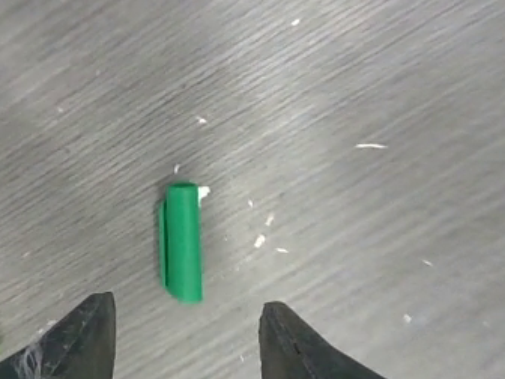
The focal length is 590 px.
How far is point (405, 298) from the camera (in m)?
0.227
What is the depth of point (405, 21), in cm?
19.8
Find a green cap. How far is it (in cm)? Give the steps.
Location: (181, 238)
Endpoints: (177, 184), (183, 301)
Size in the image = √((183 − 177)² + (301 − 184)²) = 117 px
Actual size ≈ 4.1 cm
Depth = focal length × actual size / size in the image = 590 × 4.1 / 117 = 20.7 cm
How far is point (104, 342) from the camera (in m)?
0.131
